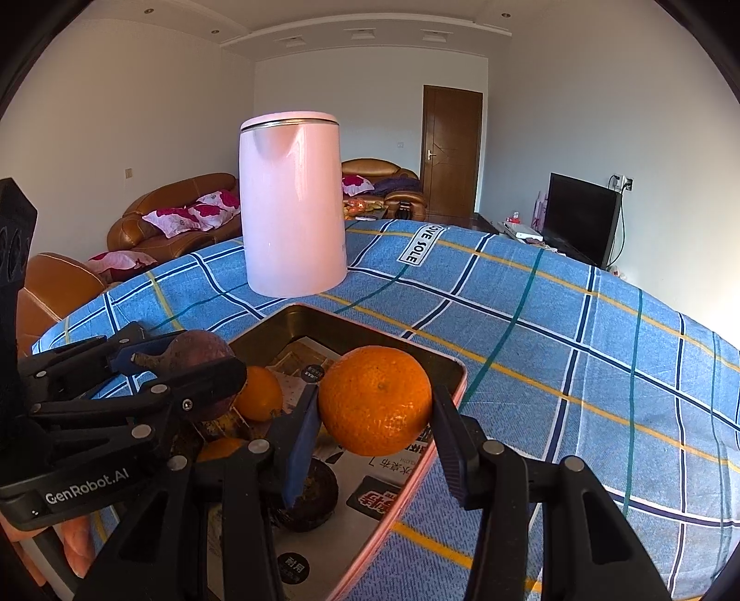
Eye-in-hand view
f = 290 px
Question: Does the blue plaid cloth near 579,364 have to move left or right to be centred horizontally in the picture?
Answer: left

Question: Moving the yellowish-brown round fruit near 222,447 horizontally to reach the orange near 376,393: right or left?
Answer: right

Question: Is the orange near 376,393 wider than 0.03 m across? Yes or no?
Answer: yes

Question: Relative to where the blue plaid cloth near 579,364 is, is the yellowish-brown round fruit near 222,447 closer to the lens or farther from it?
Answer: closer

